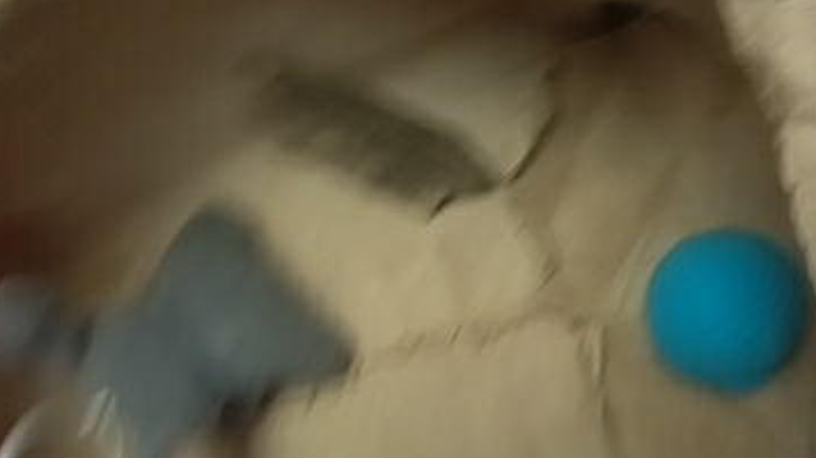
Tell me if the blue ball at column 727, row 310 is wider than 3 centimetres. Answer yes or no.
yes

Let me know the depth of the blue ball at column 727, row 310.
19.4 centimetres

